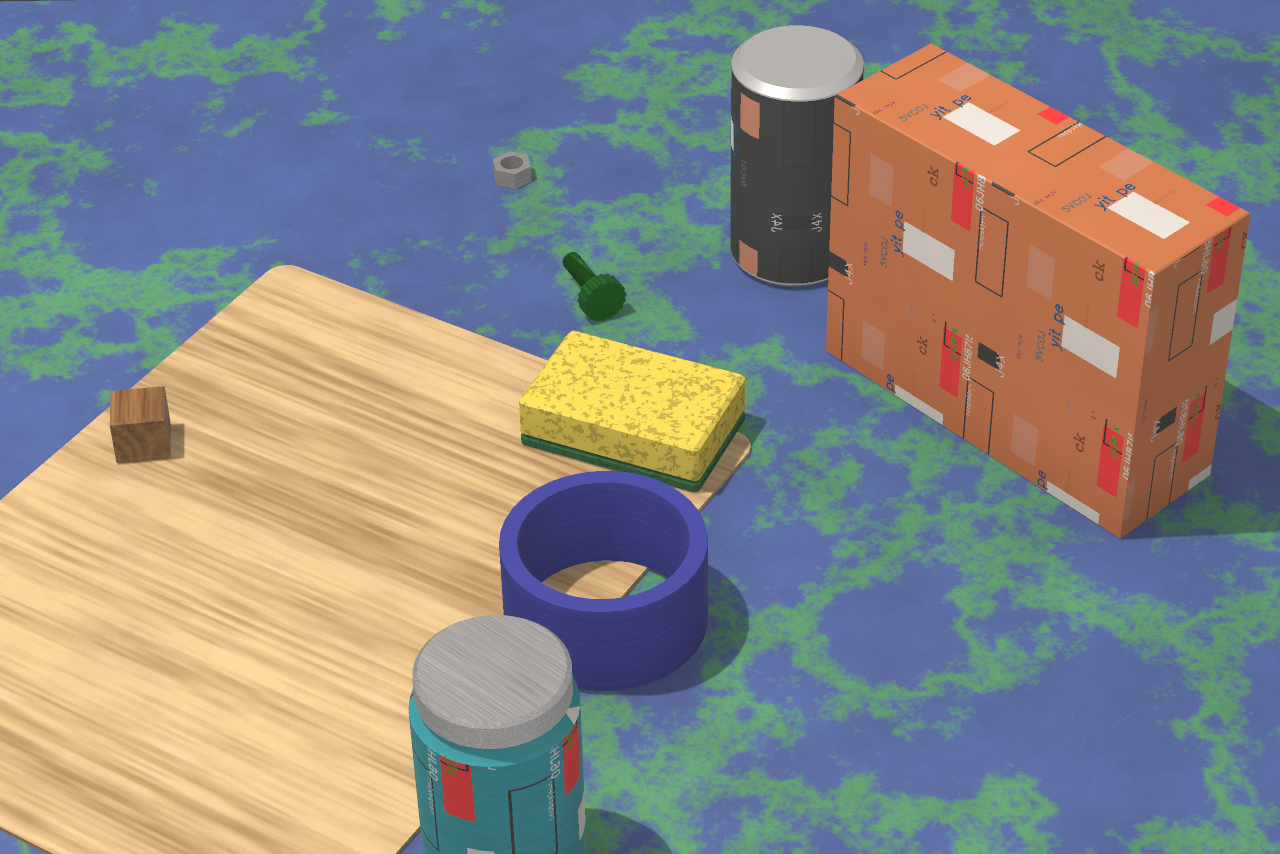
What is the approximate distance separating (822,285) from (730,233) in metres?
0.06

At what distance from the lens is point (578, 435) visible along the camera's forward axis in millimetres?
1321

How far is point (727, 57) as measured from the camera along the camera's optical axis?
160.7 centimetres

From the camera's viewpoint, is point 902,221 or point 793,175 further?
point 793,175

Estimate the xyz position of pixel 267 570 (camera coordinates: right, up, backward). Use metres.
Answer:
(-0.172, -0.066, -1.277)

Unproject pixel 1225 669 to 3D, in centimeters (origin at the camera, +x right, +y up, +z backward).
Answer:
(25.8, -10.7, -122.1)

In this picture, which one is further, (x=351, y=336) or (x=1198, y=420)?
(x=351, y=336)

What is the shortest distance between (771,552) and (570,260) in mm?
229

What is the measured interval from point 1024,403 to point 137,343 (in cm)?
45.2

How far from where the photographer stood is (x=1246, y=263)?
57.00 inches

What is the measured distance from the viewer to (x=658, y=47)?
5.303 feet

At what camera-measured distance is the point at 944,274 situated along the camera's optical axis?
51.03 inches

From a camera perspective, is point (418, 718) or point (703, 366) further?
point (703, 366)

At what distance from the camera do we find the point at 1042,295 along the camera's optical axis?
49.20 inches

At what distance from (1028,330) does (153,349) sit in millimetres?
447

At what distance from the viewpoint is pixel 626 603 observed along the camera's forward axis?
1.19 metres

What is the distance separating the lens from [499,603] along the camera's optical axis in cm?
125.8

